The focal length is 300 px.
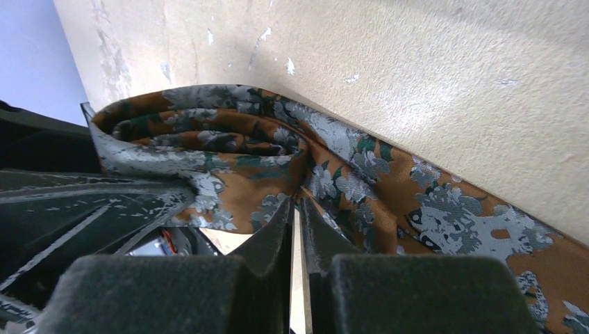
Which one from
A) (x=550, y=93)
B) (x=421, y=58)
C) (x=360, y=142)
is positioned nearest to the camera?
(x=550, y=93)

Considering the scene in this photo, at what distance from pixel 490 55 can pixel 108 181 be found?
148 millimetres

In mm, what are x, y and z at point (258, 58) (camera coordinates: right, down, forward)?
(-22, -61, 161)

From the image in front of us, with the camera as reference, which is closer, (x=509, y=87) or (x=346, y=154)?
(x=509, y=87)

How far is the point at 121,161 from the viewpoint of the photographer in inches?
5.02

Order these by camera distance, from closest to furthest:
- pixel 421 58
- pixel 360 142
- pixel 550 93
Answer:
pixel 550 93 → pixel 421 58 → pixel 360 142

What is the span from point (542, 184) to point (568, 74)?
0.105ft

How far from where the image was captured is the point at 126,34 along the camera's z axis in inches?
11.03

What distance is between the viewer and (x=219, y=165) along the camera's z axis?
0.13m

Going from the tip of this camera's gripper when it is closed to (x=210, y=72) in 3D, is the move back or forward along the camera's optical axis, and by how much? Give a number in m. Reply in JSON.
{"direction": "forward", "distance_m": 0.051}

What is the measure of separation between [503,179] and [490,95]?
0.03 meters

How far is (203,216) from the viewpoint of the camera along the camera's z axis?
0.16 m

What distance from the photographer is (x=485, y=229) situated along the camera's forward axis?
4.12 inches

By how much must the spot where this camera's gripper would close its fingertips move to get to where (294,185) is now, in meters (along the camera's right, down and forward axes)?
(-0.001, -0.009, -0.001)

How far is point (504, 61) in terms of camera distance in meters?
0.09

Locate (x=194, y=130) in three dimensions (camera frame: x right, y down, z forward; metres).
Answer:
(-0.055, -0.021, 0.155)

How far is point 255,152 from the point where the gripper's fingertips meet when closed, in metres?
0.03

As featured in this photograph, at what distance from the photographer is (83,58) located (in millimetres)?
431

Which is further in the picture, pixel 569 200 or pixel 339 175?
pixel 339 175

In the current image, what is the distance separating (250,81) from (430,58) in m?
0.10

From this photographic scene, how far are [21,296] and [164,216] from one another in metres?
0.06

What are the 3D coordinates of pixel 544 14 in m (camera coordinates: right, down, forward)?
(0.063, -0.040, 0.076)

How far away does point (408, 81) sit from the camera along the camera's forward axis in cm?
10.8

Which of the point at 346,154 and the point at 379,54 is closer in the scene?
the point at 379,54

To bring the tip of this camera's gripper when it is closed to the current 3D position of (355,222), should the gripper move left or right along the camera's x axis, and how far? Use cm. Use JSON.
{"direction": "right", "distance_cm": 2.6}

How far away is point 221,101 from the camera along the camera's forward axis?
161 millimetres

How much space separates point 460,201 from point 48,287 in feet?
0.58
